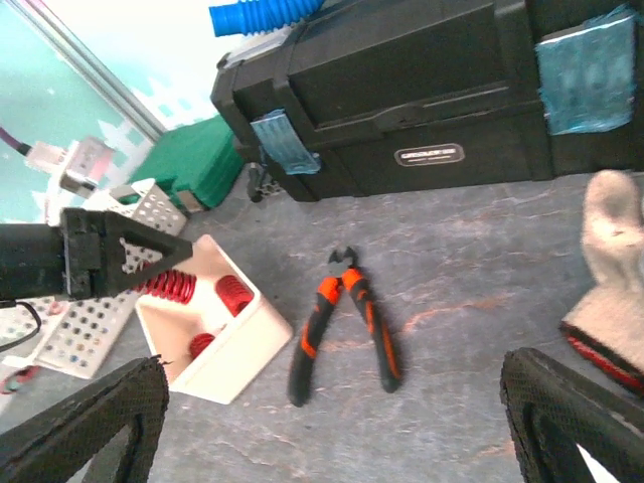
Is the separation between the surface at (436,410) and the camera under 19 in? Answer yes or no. yes
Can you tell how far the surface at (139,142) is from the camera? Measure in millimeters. 803 mm
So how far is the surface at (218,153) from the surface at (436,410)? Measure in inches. 19.0 in
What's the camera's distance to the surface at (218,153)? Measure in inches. 23.9 in
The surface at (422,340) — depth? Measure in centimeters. 30.7 cm
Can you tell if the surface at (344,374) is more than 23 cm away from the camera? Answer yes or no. yes
